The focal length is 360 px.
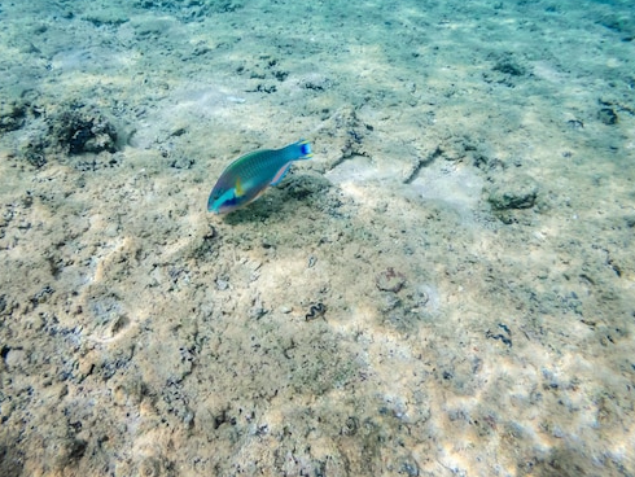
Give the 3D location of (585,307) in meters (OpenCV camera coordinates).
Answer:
(1.88, 0.48, 2.76)

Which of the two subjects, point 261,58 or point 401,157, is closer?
point 401,157

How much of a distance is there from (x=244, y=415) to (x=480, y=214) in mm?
2640

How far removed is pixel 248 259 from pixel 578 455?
2149 millimetres

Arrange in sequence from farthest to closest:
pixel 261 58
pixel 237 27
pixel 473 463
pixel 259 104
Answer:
1. pixel 237 27
2. pixel 261 58
3. pixel 259 104
4. pixel 473 463

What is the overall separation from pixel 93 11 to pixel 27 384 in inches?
294

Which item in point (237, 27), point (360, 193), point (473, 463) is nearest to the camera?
point (473, 463)

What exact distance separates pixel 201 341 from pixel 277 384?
0.53 metres

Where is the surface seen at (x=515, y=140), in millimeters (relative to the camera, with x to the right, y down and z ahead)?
(2217, -1124, 4253)

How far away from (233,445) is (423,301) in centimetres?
151

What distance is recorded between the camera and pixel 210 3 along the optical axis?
277 inches

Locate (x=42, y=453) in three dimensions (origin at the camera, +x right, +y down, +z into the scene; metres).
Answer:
(-1.32, 1.02, 1.63)

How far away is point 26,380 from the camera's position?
6.02 ft

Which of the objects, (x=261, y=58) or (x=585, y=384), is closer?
(x=585, y=384)

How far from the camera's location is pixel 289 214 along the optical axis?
2902mm

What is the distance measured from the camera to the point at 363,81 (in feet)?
16.3

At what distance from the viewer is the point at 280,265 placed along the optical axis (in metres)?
2.57

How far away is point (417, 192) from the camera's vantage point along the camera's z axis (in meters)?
3.45

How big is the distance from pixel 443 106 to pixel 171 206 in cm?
360

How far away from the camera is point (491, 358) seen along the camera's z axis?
2.36 m

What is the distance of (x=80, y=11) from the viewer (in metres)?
6.36

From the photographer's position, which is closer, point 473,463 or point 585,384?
point 473,463

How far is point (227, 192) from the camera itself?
85.5 inches
